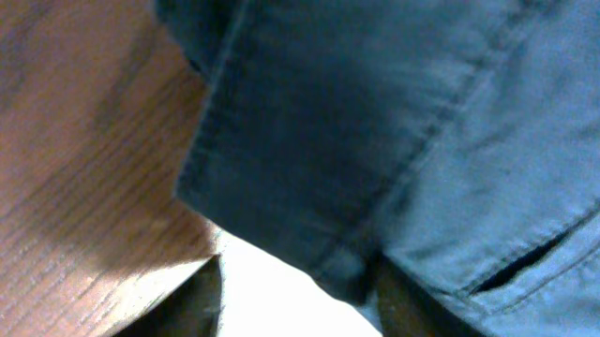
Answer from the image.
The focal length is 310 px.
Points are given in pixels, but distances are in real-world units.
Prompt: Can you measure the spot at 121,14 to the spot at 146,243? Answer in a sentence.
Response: I get 2.7 inches.

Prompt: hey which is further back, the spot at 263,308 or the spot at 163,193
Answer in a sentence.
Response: The spot at 263,308 is further away.

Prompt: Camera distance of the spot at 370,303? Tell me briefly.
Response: Roughly 4.2 inches.

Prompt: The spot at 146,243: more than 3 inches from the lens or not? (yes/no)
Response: Yes

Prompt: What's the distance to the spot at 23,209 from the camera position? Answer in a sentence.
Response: Its depth is about 3.4 inches.

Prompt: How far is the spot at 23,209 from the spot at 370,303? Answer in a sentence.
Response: The distance is about 4.4 inches.

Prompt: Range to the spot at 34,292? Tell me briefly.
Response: Maybe 3.6 inches.

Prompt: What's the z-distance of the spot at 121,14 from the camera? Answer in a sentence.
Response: It's about 3.2 inches away.

